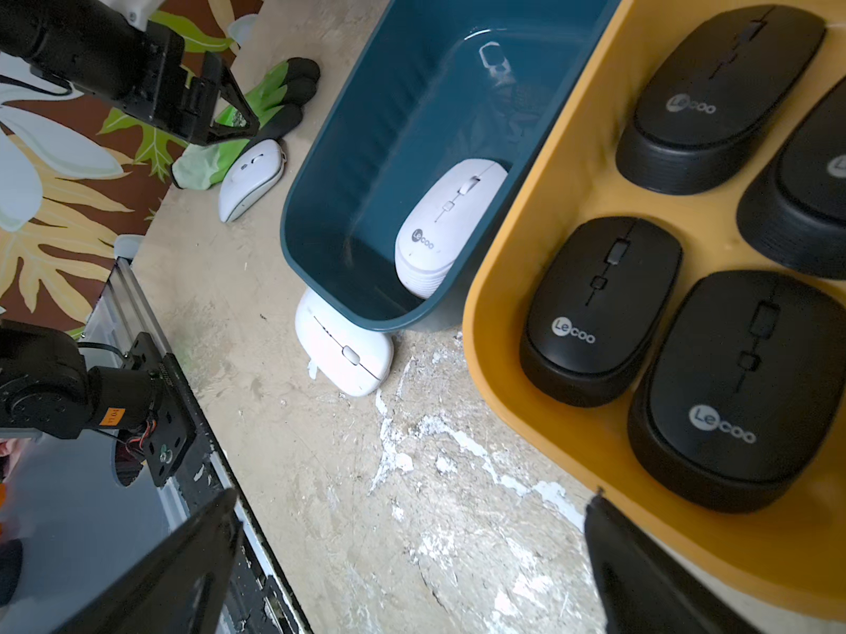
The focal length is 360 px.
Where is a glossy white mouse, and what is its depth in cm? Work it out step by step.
Location: (255, 173)
Edges: (219, 209), (280, 147)
Size in the image = √((280 − 219)² + (209 − 147)²) = 87 px
Actual size ≈ 10.2 cm
Distance = focal length × actual size ÷ size in the image = 360 × 10.2 ÷ 87 = 42.2 cm
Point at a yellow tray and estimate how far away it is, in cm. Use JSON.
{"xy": [819, 553], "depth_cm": 11.6}
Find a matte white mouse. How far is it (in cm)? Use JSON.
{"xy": [350, 351], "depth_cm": 26.2}
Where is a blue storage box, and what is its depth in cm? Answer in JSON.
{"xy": [460, 84], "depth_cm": 28.9}
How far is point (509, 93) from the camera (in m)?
0.262
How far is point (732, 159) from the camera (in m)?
0.167
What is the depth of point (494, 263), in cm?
17.1
